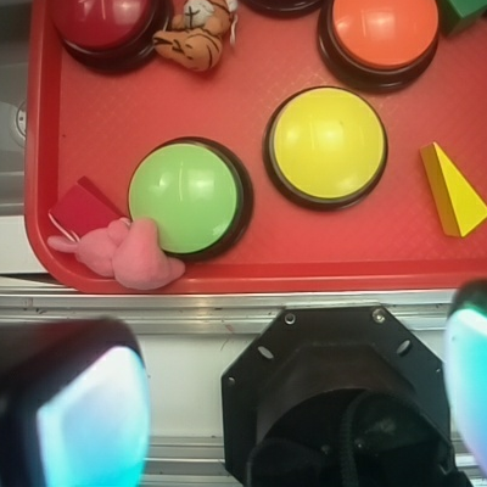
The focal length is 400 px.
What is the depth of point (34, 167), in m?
0.27
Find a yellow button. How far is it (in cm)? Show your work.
Location: (326, 134)
Edges: (270, 143), (386, 149)
Apparent size = sqrt((386 - 270)^2 + (149 - 143)^2) = 116 px
True size: about 7.6 cm
Depth = focal length * true size / apparent size = 400 * 7.6 / 116 = 26.2 cm
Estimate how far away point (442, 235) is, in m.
0.29
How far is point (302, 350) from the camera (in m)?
0.26
